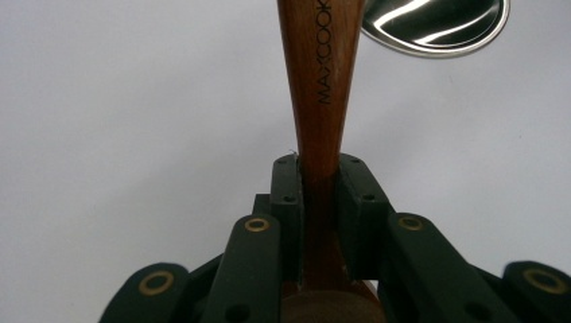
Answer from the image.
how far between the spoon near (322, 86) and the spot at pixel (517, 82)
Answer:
Approx. 8.9 inches.
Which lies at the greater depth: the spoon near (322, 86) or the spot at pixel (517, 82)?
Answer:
The spot at pixel (517, 82).
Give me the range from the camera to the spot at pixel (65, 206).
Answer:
Approx. 7.0 inches.
